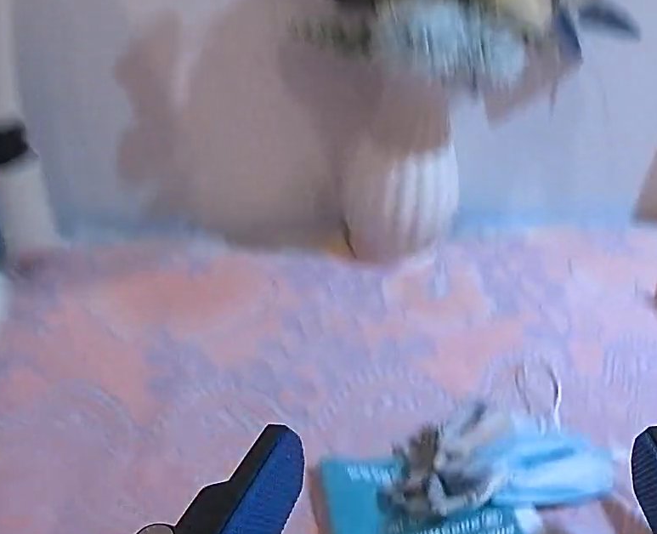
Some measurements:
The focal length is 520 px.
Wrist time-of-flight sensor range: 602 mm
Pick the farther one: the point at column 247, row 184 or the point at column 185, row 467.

the point at column 247, row 184

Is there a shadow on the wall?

Yes, there is

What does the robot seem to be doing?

Reaching for the items on the table

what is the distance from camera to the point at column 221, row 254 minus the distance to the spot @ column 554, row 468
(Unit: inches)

7.1 inches

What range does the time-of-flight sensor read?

The time-of-flight sensor reads 602 mm.

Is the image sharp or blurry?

Blurry

